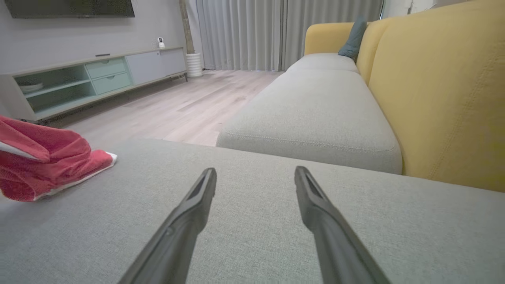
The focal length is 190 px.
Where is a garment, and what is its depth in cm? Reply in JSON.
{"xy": [47, 158], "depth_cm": 31.5}
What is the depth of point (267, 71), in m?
3.474
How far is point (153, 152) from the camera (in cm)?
47.3
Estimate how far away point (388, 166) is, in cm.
51.0
